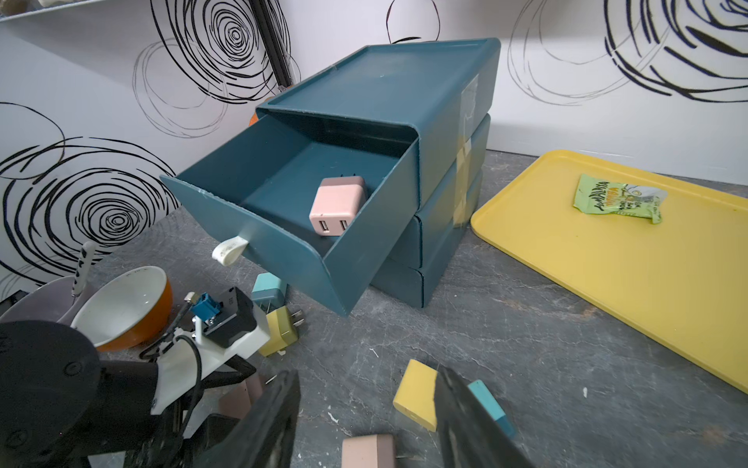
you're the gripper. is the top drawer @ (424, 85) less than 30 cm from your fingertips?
Yes
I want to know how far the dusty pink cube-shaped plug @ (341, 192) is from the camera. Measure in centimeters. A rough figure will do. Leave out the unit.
22
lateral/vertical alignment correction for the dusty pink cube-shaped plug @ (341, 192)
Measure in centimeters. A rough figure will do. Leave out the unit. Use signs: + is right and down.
[-2, -2]
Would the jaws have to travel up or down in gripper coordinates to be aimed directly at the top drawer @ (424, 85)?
up
